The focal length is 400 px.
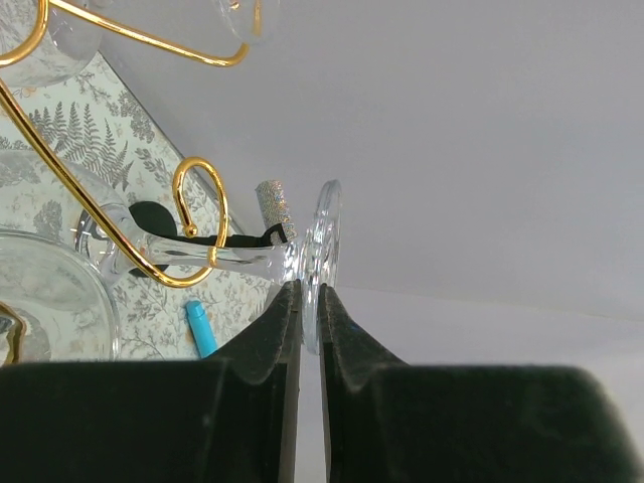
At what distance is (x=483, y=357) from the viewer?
2.803 feet

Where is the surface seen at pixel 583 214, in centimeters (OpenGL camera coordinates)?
(40.7, 4.6, -59.1)

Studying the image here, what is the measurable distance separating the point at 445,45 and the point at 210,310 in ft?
1.96

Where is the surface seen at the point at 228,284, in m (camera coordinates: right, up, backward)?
(-0.179, -0.082, -0.830)

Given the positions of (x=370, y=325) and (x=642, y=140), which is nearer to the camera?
(x=642, y=140)

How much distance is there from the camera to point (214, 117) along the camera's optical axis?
597mm

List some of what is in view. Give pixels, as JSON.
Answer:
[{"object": "wine glass", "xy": [236, 258]}]

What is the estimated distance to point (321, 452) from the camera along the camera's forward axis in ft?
2.75

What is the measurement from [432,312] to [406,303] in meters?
0.07

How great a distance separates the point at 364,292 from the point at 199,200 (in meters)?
0.50

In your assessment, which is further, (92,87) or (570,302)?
(570,302)

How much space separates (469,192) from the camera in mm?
613

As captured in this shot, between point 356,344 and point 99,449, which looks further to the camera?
point 356,344

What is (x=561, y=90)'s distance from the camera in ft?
1.42

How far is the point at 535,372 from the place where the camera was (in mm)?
34

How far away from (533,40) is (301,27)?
0.24 m

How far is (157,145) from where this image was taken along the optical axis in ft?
2.00

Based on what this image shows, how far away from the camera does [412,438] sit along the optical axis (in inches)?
1.22
